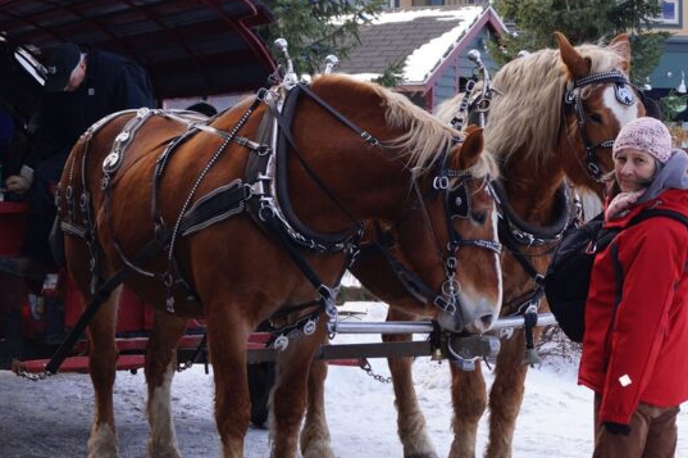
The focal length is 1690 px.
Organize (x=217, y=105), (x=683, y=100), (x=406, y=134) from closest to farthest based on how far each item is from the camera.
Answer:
1. (x=406, y=134)
2. (x=217, y=105)
3. (x=683, y=100)

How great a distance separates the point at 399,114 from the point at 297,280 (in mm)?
909

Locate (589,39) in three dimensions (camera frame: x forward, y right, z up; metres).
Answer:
(22.82, 3.33, 2.57)

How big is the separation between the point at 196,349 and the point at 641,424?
3.93m

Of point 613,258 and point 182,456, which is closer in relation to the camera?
point 613,258

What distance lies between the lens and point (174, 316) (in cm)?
939

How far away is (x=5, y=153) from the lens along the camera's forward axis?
11.4 m

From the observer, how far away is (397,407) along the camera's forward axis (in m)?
9.93

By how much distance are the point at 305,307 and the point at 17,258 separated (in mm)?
2595

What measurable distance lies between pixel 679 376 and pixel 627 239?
1.85 ft

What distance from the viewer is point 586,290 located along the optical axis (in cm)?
663

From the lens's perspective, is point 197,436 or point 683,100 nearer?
point 197,436

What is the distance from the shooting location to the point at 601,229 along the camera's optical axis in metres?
6.56

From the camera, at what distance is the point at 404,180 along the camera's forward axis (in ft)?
25.5

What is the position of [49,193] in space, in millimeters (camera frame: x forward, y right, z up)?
(10037, -1727, 210)

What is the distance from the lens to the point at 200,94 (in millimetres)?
11978

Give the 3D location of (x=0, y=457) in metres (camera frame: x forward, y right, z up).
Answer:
(10.23, -2.05, -1.36)

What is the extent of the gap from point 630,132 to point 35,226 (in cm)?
473

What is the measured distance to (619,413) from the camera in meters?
6.16

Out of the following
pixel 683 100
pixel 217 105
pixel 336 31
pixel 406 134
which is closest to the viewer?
pixel 406 134

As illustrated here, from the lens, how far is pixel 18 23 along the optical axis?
11802 mm

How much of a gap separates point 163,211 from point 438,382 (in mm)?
4986
